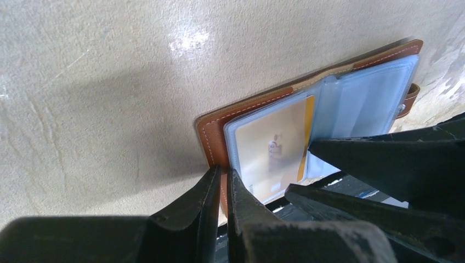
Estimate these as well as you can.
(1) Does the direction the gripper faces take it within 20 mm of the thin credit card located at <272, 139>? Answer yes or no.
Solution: No.
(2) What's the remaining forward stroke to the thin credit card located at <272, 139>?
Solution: Around 15 mm.
